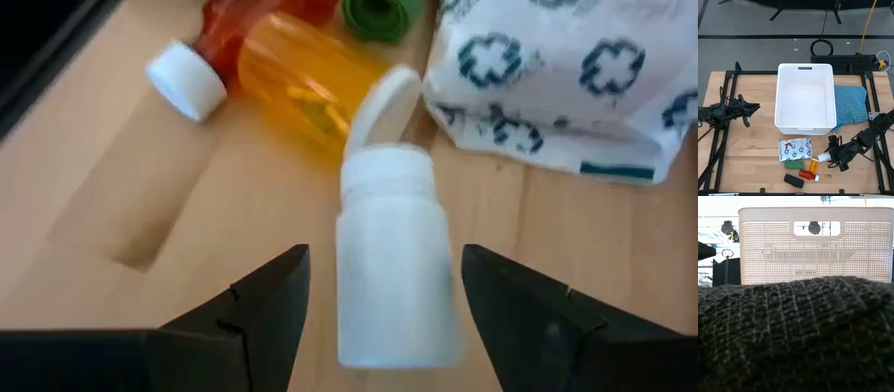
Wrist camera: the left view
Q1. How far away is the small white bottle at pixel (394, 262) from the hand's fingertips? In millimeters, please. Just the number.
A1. 5

